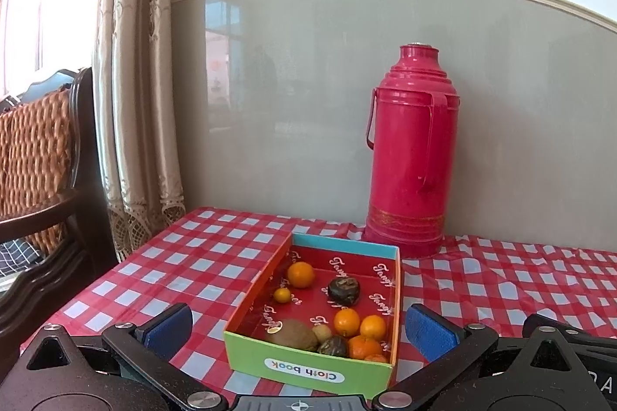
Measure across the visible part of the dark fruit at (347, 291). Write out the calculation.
Real size ~ 4.2 cm
Edges: (328, 291), (359, 291)
Size in the image = 359 - 328 = 31 px
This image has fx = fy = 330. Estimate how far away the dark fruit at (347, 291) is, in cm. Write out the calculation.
Depth = focal length * real size / size in the image = 330 * 4.2 / 31 = 44.7 cm
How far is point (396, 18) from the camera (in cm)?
51.9
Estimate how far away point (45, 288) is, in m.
0.601
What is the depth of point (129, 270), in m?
0.486
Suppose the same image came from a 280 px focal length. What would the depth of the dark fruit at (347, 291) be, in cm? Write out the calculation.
Depth = focal length * real size / size in the image = 280 * 4.2 / 31 = 37.9 cm
